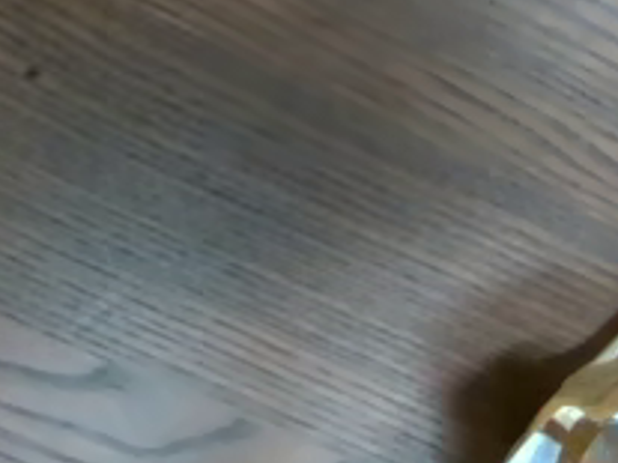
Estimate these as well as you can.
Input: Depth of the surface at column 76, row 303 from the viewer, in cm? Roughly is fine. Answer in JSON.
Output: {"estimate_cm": 26}
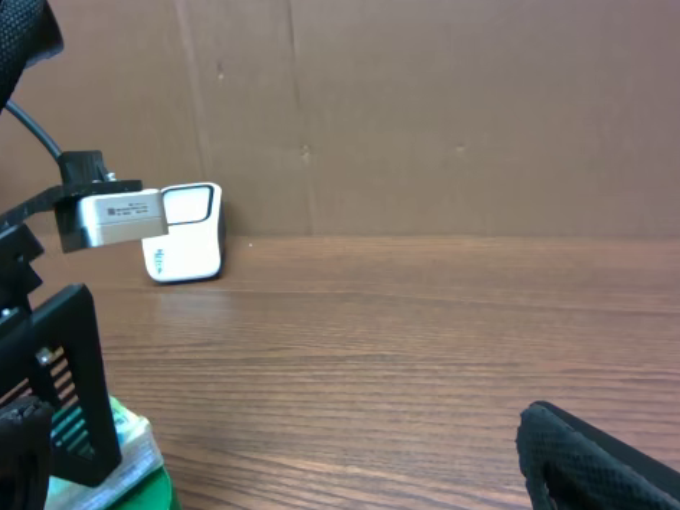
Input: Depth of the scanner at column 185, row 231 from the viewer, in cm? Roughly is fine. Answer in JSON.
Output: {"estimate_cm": 53}
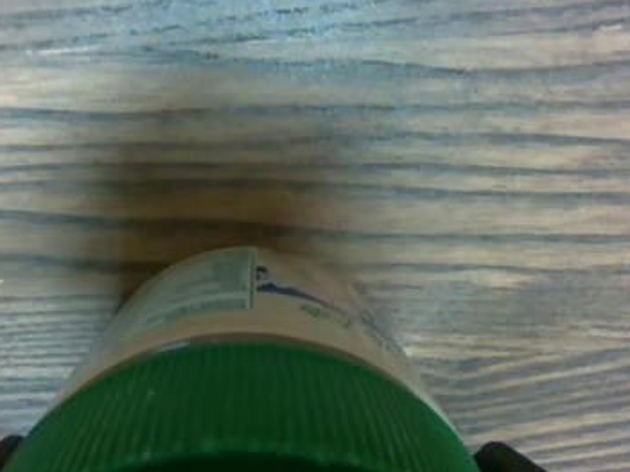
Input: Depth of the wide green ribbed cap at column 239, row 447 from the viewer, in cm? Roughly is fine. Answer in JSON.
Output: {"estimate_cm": 6}
